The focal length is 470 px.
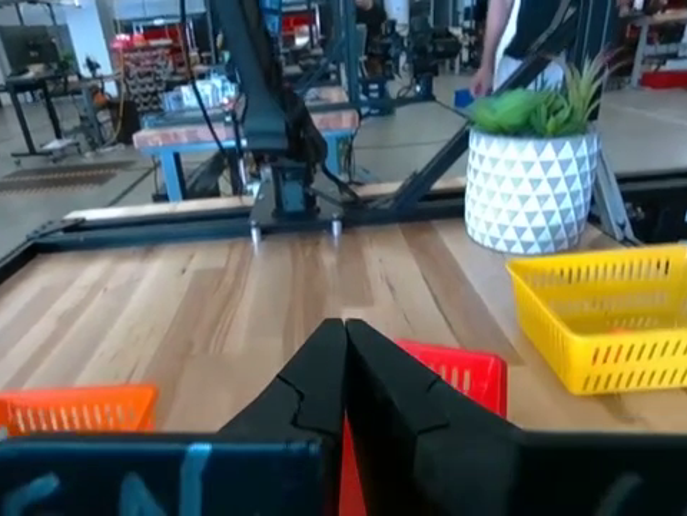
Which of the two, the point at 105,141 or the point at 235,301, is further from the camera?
the point at 105,141

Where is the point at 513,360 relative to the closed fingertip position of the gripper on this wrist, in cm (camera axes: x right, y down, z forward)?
(12.6, 5.8, 25.0)

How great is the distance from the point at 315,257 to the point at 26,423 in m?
0.34

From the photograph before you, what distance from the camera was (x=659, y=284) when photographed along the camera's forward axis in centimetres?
39.2

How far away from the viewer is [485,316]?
1.368 ft

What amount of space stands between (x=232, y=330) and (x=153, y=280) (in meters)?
0.16

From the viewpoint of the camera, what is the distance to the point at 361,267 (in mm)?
517

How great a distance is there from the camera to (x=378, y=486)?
74mm

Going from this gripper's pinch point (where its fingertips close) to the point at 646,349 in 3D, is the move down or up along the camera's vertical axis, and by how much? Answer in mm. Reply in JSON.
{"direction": "down", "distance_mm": 36}

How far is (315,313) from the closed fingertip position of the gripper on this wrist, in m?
0.33

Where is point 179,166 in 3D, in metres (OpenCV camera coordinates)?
(-0.578, -0.320, 1.594)

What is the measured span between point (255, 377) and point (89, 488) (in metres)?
0.34

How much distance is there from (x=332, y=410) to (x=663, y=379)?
1.088 feet

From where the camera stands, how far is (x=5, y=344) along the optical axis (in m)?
0.41

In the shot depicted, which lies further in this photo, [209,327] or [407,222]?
[407,222]

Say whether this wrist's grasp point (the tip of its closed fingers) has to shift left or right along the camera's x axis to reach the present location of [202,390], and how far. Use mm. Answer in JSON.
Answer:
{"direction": "left", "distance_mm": 109}

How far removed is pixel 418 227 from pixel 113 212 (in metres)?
0.50

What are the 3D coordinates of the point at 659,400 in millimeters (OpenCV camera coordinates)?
(205, 93, 315)

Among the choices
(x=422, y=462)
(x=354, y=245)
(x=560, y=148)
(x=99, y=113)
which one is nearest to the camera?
(x=422, y=462)

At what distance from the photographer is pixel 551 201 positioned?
48.6cm

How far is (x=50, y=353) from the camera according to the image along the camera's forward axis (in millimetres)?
397

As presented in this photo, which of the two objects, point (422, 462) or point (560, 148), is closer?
point (422, 462)

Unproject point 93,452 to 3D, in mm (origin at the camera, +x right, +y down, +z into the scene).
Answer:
(-18, 14, 32)

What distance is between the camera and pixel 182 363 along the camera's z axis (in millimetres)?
378

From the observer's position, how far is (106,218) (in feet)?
2.21

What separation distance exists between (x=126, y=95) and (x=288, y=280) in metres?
5.09

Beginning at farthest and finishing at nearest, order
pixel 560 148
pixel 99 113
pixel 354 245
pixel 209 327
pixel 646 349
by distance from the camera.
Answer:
pixel 99 113 > pixel 354 245 > pixel 560 148 > pixel 209 327 > pixel 646 349
